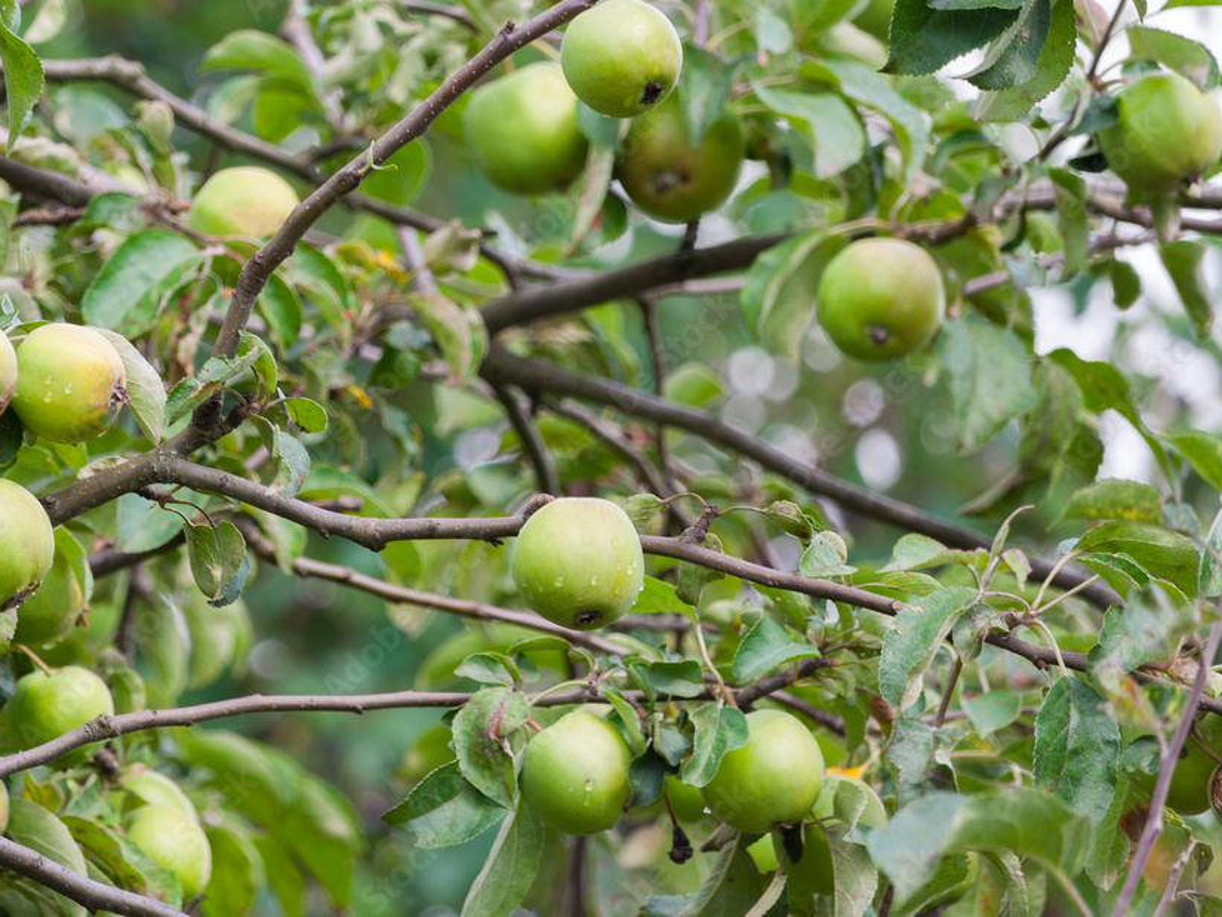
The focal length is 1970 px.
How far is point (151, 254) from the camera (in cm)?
97.0
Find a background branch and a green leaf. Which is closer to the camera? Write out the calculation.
Background branch: pixel (757, 454), depth: about 114.1 cm
Green leaf: pixel (976, 833), depth: about 67.5 cm
Depths: 67.5 < 114.1
Answer: green leaf
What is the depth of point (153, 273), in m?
0.966
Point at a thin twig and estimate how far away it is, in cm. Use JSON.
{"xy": [531, 440], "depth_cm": 119.2}
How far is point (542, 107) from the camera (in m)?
1.075
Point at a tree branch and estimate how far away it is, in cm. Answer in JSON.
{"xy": [185, 117], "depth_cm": 116.5}
